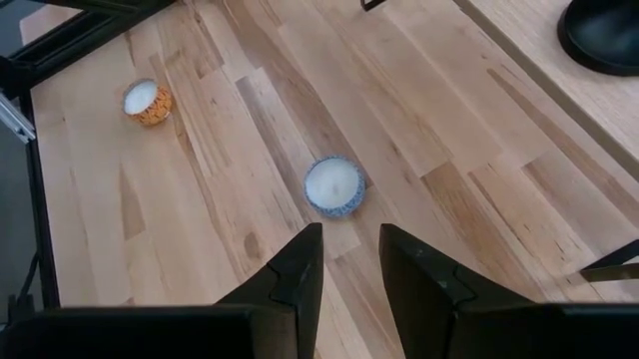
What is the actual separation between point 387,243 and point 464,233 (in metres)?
0.259

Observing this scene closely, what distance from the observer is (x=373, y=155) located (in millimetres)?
369

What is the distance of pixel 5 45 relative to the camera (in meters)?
0.564

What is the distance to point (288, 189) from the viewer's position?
0.378 meters

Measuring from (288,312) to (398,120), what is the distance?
0.348 meters

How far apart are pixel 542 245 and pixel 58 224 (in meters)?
0.584

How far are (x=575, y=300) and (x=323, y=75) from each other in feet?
1.170

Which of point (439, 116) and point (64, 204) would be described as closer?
point (439, 116)

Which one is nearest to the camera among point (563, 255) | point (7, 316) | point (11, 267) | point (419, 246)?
point (419, 246)

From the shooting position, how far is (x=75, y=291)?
39.7cm

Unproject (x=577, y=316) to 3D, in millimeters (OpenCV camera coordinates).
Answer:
(28, 15, 35)

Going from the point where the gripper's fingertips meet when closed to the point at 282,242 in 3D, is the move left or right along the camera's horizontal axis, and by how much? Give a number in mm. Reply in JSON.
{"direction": "left", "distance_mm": 59}

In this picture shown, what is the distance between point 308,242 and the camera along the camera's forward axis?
0.286ft

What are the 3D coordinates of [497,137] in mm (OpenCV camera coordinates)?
(183, -46, 344)

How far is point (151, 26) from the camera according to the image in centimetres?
52.9

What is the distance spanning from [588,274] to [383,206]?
187 millimetres

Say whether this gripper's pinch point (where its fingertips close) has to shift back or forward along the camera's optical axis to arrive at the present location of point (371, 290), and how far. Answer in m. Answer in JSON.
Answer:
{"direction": "forward", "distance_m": 0.213}

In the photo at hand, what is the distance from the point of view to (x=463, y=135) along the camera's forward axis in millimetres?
353

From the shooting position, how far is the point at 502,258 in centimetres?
30.5

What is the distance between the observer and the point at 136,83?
1.465 feet

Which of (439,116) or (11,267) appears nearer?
(439,116)

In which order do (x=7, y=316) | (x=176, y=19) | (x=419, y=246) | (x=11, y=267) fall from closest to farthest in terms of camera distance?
(x=419, y=246)
(x=7, y=316)
(x=11, y=267)
(x=176, y=19)

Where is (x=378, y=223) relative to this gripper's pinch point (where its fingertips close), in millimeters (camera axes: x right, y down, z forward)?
(45, 27, 233)

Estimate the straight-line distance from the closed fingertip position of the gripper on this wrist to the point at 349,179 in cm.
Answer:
22.5

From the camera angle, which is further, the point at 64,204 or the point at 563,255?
the point at 64,204

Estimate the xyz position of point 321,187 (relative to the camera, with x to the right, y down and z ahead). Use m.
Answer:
(-0.004, 0.008, 0.337)

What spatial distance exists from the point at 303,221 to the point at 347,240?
0.181 ft
